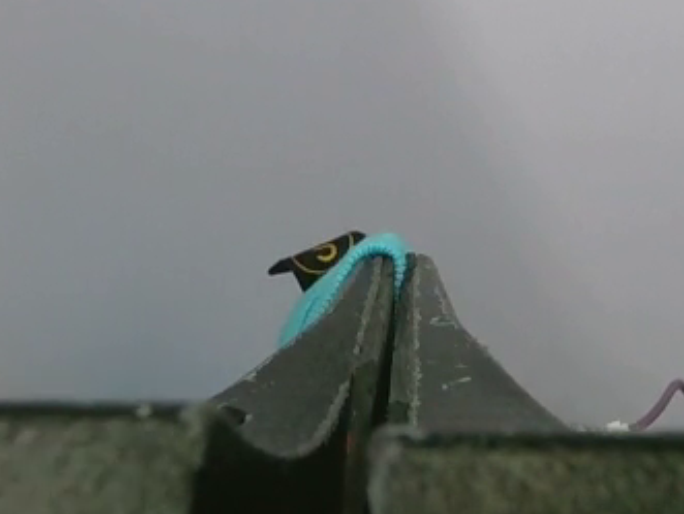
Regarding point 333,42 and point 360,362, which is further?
point 333,42

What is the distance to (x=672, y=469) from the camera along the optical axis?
32 mm

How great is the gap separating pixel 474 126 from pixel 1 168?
1.518ft

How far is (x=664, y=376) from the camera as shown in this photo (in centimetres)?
85.5

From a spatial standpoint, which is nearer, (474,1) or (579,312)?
(474,1)

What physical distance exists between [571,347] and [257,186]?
36.6 centimetres

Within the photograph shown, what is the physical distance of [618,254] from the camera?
2.627 feet

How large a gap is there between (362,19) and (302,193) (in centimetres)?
17.9

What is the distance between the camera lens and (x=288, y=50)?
0.739 metres

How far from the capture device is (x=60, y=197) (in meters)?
0.828

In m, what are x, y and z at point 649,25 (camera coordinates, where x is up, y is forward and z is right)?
(0.213, 0.703, 0.283)

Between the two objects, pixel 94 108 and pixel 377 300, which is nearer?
pixel 377 300

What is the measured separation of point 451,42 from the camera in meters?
0.723

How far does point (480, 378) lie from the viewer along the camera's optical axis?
0.288 ft

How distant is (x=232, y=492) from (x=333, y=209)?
0.757 metres

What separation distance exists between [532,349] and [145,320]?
40.3 cm

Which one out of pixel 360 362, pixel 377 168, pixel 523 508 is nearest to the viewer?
pixel 523 508

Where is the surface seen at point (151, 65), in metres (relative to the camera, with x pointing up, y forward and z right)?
(0.179, 0.760, -0.175)

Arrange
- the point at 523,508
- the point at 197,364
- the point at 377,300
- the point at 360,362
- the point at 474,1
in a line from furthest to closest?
1. the point at 197,364
2. the point at 474,1
3. the point at 377,300
4. the point at 360,362
5. the point at 523,508

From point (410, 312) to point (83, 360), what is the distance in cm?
84.6

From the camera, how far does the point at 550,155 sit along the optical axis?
76.3 centimetres

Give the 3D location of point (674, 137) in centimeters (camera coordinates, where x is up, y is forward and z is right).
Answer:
(11.5, 74.6, 32.2)

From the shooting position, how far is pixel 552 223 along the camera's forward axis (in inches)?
31.13
